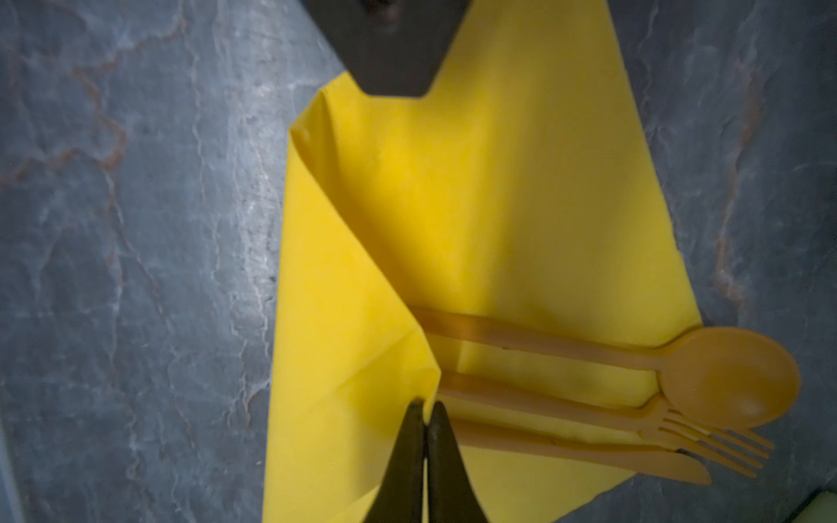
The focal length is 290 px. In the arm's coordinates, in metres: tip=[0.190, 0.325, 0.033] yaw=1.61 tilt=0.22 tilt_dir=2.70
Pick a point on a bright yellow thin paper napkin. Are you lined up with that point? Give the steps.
Bright yellow thin paper napkin: pixel (478, 198)
Spot straight below the gripper: (413, 372)
Offset right in the image: about 0.022 m
Offset up in the image: about 0.063 m
Image right, in the arm's axes = (cos(yaw), sin(yaw)) = (cos(1.61), sin(1.61)) = (-0.039, 0.999)
Image up, in the arm's axes = (-sin(yaw), cos(yaw)) = (-0.999, -0.039)
Move = offset right * image right + offset up * image up = 0.022 * (-0.039, 0.999) + 0.063 * (-0.999, -0.039) = (-0.064, 0.020) m
Goal = tip + move = (0.190, 0.325) + (-0.064, 0.020) = (0.126, 0.345) m
Distance to move = sqrt((-0.064)^2 + 0.020^2) = 0.067 m
Lined up (within 0.02 m)? 0.067 >= 0.02, so no
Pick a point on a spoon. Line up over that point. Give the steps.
Spoon: pixel (730, 380)
Spot straight below the gripper: (413, 372)
Offset right in the image: about 0.125 m
Offset up in the image: about -0.004 m
Image right, in the arm's axes = (cos(yaw), sin(yaw)) = (cos(1.61), sin(1.61)) = (-0.039, 0.999)
Image up, in the arm's axes = (-sin(yaw), cos(yaw)) = (-0.999, -0.039)
Move = offset right * image right + offset up * image up = 0.125 * (-0.039, 0.999) + (-0.004) * (-0.999, -0.039) = (-0.001, 0.125) m
Goal = tip + move = (0.190, 0.325) + (-0.001, 0.125) = (0.189, 0.450) m
Distance to move = sqrt((-0.001)^2 + 0.125^2) = 0.125 m
Lined up before moving (within 0.02 m)? 0.125 >= 0.02, so no
